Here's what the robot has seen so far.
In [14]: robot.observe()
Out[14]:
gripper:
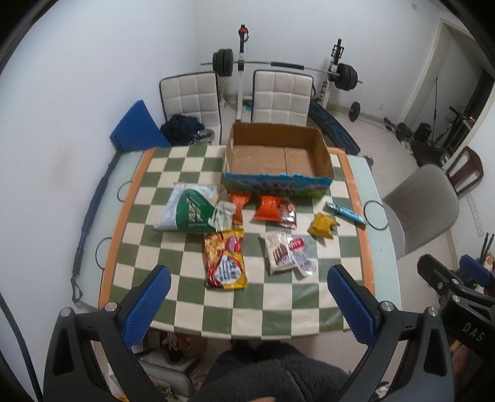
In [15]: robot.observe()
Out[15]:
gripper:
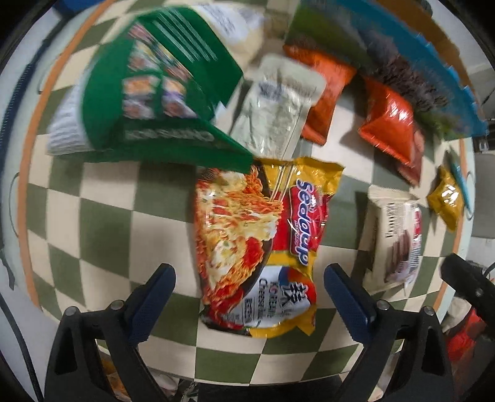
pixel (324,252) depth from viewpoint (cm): 17.3
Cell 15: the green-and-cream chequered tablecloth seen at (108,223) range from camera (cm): 15.4
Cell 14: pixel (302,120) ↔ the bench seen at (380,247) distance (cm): 101.5
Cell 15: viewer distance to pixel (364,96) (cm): 17.0
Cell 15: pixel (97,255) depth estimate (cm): 15.4
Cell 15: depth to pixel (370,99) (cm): 14.5
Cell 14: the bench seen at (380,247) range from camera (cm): 53.2
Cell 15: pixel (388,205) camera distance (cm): 14.7
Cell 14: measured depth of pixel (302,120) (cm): 119.9
